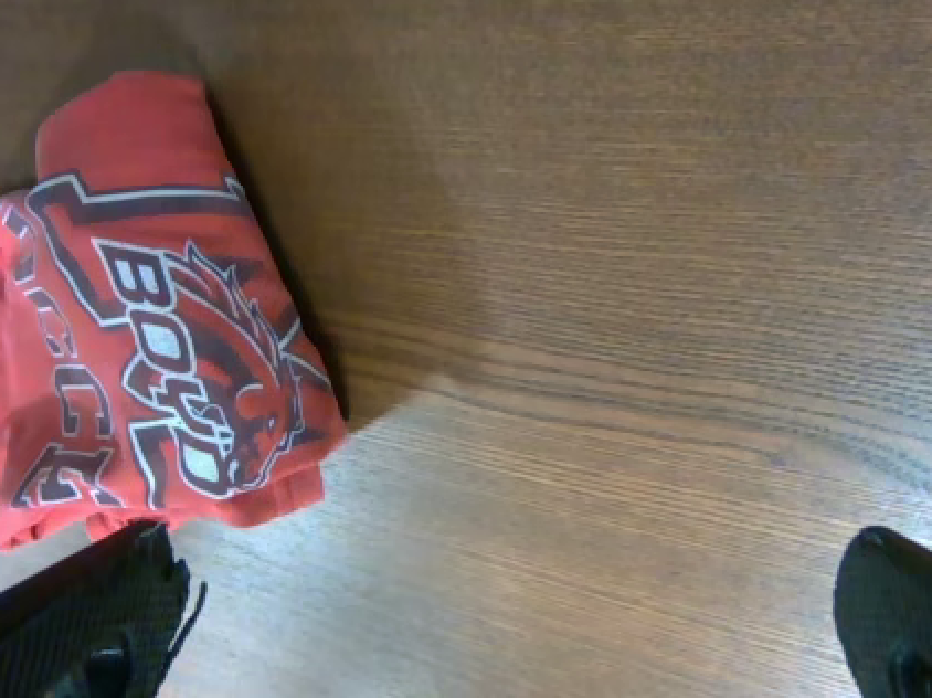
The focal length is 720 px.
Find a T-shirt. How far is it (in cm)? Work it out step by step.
Position in the image: (149, 407)
Opposite edges: (67, 105), (177, 524)
Size in pixels = √((177 - 67)² + (524 - 105)²) = 433 px
Physical size ≈ 16.6 cm
Depth = focal length · physical size / size in pixels = 720 · 16.6 / 433 = 27.6 cm
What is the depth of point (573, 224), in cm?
25.3
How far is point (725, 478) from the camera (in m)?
0.254
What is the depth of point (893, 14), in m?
0.198
